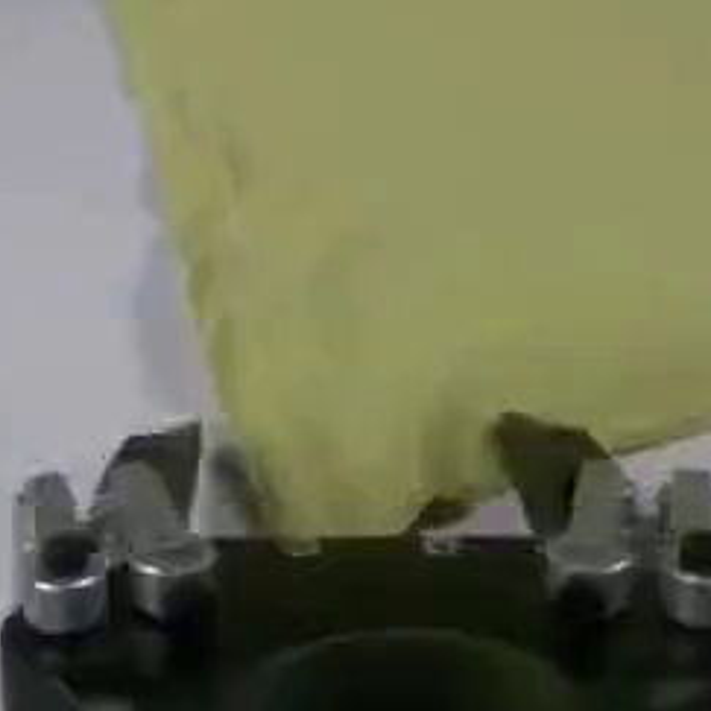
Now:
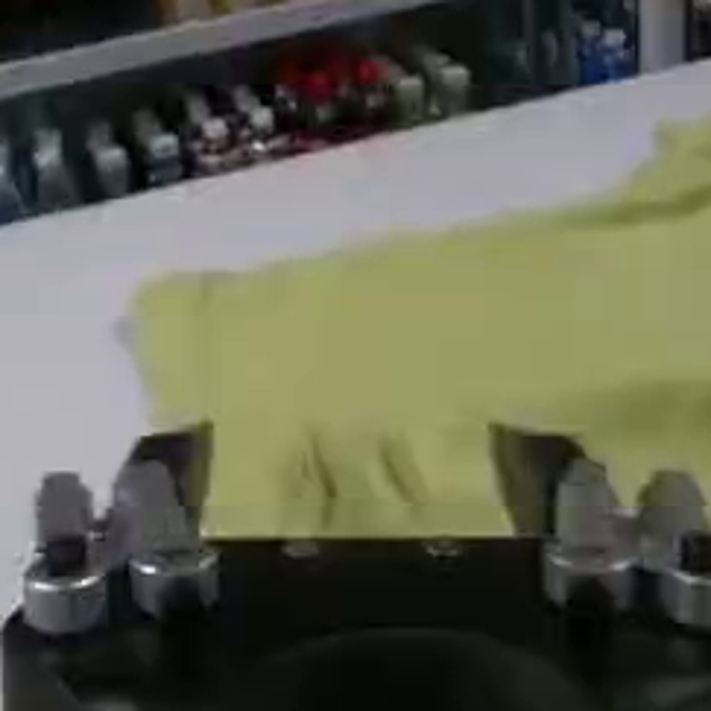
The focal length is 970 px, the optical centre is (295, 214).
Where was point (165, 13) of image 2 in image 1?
out of view
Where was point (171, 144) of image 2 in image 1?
out of view
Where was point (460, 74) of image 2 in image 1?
out of view
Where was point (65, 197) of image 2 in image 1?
out of view
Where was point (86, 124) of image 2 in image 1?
out of view
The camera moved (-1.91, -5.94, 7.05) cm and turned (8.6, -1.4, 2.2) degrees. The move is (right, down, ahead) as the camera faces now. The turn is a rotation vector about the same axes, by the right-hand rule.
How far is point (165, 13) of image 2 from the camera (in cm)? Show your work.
In image 1: out of view, so can't triangulate
Depth ≈ 125.4 cm
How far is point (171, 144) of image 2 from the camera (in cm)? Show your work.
In image 1: out of view, so can't triangulate
Depth ≈ 130.7 cm
